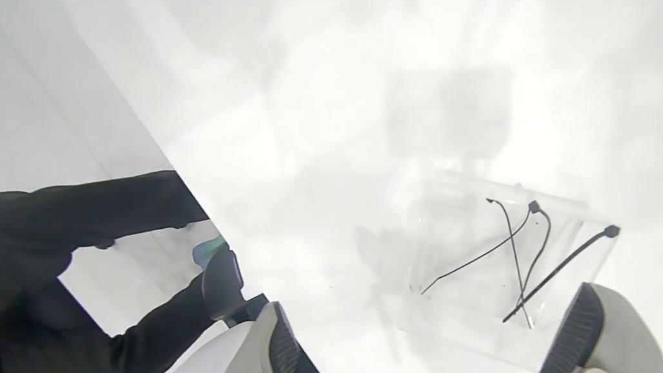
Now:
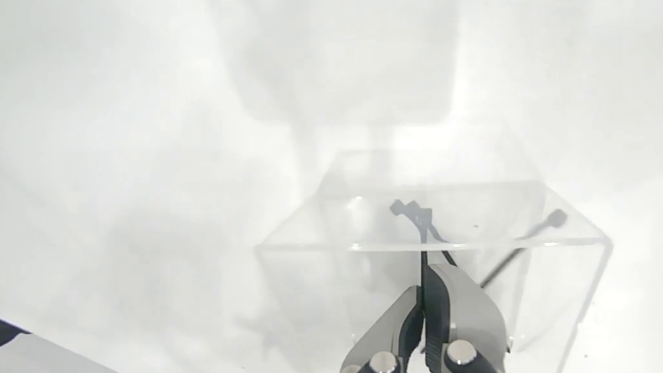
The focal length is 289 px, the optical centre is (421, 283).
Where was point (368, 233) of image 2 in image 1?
[465, 208]
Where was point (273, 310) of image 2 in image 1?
[375, 246]
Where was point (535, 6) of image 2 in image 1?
[610, 102]
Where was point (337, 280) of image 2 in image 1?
[429, 235]
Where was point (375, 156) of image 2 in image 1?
[488, 160]
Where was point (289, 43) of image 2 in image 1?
[467, 87]
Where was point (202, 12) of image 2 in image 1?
[429, 62]
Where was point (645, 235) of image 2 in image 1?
[651, 262]
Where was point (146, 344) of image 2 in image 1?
[278, 246]
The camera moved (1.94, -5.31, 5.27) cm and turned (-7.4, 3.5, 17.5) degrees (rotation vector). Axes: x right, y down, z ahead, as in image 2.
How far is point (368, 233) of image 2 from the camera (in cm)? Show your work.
Match in image 1: (465, 208)
Lens distortion: small
Corrected for the turn = (465, 208) rotated by (7.4, -3.5, -17.5) degrees = (418, 160)
Shift in y = 160 - 233 = -73 px
Pixels from centre = 160 - 283 = -123 px
Depth = (focal length × move down - pixels from centre × move ahead) / shift = (289 × (-5.31) - (-123) × 5.27) / (-73) = (-1534.59 - (-648.21)) / (-73) = -886.38 / (-73) = 12.1 cm
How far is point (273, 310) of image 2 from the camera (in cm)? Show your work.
Match in image 1: (375, 246)
Lens distortion: small
Corrected for the turn = (375, 246) rotated by (7.4, -3.5, -17.5) degrees = (341, 226)
Shift in y = 226 - 310 = -84 px
Pixels from centre = 226 - 283 = -57 px
Depth = (focal length × move down - pixels from centre × move ahead) / shift = (289 × (-5.31) - (-57) × 5.27) / (-84) = (-1534.59 - (-300.39)) / (-84) = -1234.2 / (-84) = 14.7 cm
